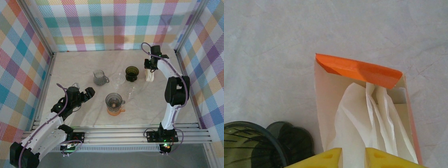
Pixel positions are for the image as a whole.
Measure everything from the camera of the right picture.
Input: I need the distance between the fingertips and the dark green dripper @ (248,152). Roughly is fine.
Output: 0.16 m in a straight line.
